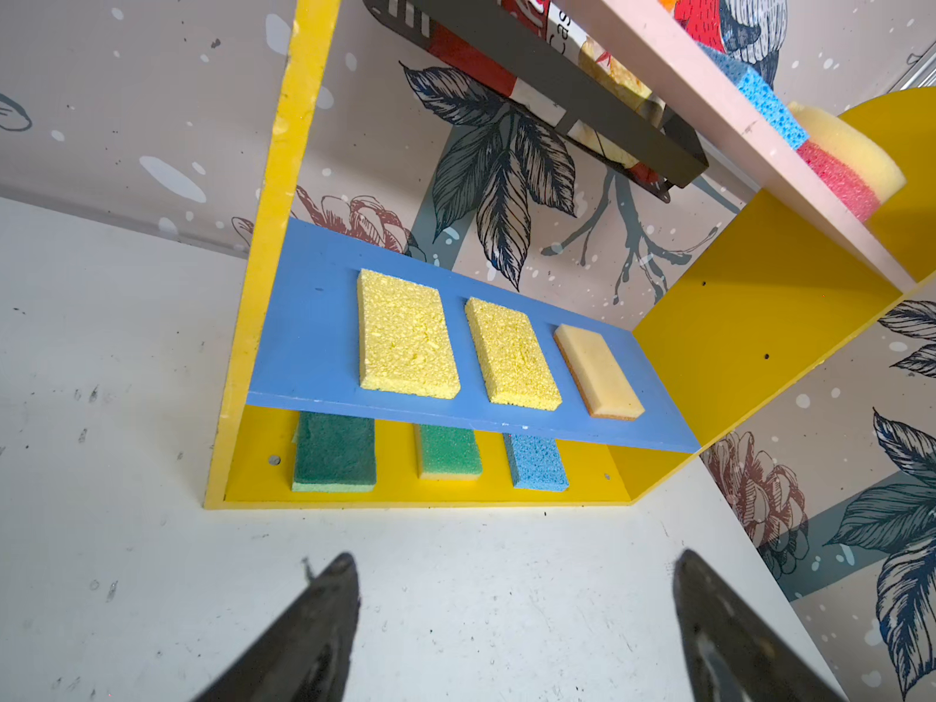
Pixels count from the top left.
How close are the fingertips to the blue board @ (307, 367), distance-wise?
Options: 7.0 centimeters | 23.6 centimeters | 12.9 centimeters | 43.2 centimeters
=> 23.6 centimeters
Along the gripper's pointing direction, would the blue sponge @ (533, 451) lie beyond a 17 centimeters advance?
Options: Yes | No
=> Yes
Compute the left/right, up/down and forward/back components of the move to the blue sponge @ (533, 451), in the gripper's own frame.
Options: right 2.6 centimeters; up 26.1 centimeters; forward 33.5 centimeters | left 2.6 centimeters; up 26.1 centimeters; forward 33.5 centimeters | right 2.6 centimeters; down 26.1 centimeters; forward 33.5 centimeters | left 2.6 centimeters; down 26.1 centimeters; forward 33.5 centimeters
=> right 2.6 centimeters; down 26.1 centimeters; forward 33.5 centimeters
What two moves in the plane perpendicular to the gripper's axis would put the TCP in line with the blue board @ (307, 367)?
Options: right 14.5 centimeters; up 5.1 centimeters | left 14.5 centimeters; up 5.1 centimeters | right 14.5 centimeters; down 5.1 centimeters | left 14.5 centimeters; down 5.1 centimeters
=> left 14.5 centimeters; down 5.1 centimeters
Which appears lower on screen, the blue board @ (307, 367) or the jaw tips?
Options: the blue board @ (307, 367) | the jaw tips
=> the jaw tips
